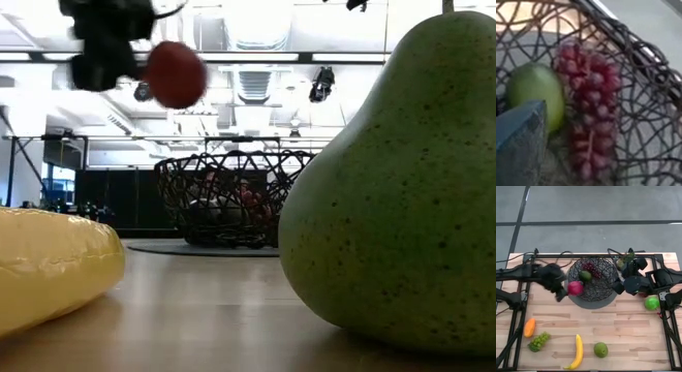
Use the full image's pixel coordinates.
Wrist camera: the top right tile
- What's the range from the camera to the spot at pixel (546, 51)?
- 20.8 inches
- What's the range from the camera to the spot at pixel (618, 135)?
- 17.8 inches
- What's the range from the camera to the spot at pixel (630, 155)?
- 17.6 inches
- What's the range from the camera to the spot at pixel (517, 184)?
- 3.6 inches
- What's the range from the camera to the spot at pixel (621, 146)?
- 17.8 inches
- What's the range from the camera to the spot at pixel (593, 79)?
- 17.1 inches
